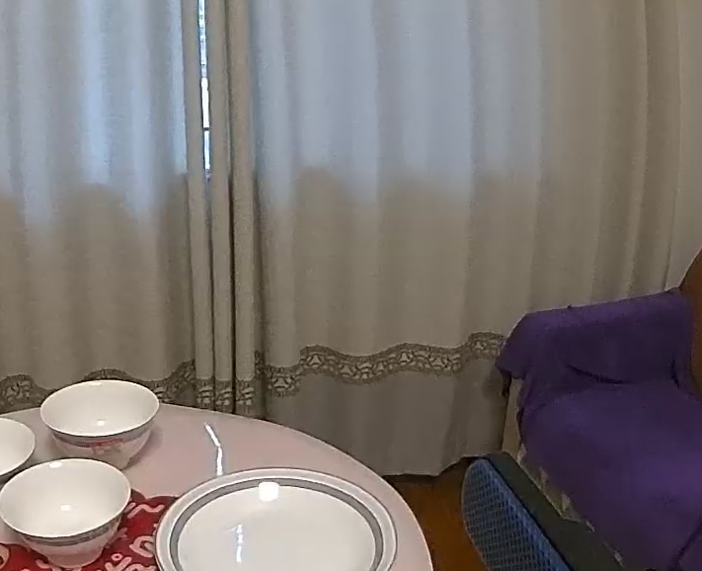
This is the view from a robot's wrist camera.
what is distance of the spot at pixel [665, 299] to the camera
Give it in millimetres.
1395 millimetres
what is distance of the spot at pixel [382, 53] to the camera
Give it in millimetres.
1201 millimetres
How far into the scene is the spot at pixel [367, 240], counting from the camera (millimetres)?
1300 millimetres
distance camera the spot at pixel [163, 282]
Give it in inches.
48.2 inches
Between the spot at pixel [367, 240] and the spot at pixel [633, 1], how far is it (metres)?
0.937 metres
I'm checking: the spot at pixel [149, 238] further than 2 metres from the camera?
no
